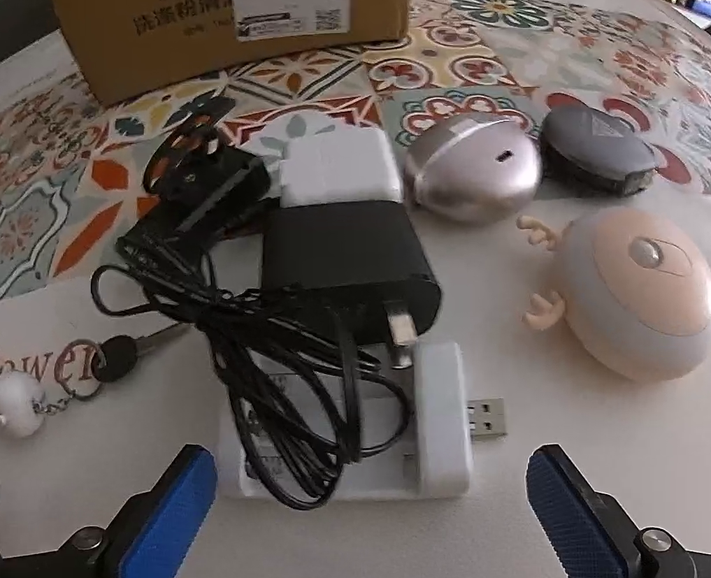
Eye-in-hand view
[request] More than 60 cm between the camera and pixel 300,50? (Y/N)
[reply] N
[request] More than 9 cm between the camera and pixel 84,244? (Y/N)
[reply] Y
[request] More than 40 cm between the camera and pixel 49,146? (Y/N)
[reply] N
